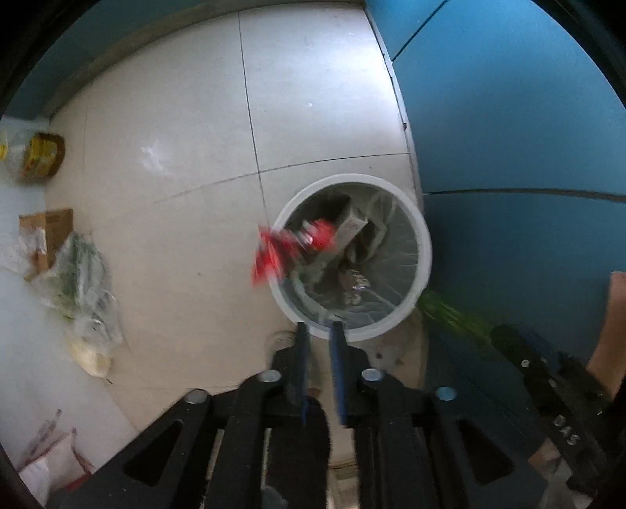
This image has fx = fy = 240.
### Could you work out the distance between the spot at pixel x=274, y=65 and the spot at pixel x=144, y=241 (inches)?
approx. 24.8 inches

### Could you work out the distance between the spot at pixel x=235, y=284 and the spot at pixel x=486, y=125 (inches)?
approx. 26.0 inches

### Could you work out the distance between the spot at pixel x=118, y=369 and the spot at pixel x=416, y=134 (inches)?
approx. 47.4 inches

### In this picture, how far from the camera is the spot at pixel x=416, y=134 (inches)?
approx. 16.0 inches

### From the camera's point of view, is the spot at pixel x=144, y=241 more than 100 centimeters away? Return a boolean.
false

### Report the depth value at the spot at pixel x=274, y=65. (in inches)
approx. 19.5 inches

